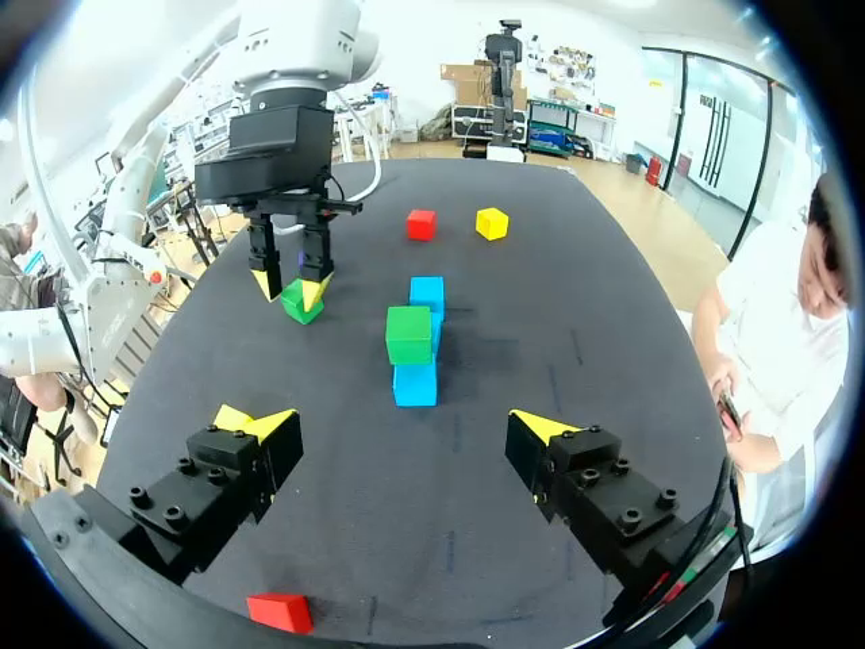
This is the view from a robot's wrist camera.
What gripper opening do I need for the green cube near (410, 323)? Tell me briefly.
Answer: Looks like 3.0 cm.
How far off is the yellow cube near (491, 223) from the blue cube near (427, 290)? Tell me briefly.
Answer: Somewhere around 15.3 cm.
